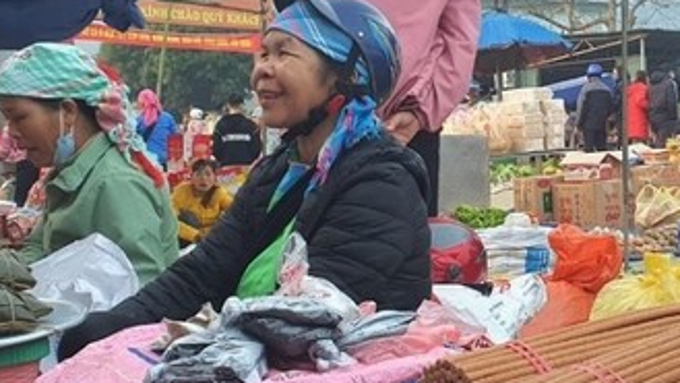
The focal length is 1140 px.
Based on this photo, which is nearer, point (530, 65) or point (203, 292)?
point (203, 292)

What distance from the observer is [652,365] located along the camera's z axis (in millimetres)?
1306

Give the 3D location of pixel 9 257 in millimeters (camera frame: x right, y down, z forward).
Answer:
(-760, 154, 2751)

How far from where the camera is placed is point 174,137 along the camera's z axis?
1458cm

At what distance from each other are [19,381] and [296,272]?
0.86m

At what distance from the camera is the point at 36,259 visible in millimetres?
3364

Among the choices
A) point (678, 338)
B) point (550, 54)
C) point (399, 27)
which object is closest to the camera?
point (678, 338)

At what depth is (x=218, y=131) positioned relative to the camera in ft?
42.4

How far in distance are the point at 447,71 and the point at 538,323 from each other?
1.13m

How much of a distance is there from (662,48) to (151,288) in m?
24.2

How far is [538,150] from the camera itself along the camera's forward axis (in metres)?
14.1

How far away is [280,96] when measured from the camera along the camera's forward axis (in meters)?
2.56

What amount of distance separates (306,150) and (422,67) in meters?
1.50

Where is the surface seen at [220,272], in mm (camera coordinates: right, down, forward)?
(-275, 188, 2699)

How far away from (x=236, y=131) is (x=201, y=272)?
33.4 feet

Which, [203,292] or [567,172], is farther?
[567,172]

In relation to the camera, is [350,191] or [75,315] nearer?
[350,191]

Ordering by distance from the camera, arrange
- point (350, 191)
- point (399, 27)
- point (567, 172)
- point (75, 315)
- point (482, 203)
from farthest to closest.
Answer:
point (567, 172), point (482, 203), point (399, 27), point (75, 315), point (350, 191)

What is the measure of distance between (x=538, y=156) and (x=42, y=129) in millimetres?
10673

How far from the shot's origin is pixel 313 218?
2.40 metres

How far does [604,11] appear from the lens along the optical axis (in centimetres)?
2634

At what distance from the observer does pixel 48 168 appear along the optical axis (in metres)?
3.87

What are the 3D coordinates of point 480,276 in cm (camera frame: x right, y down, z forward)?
(46, 27, 368)
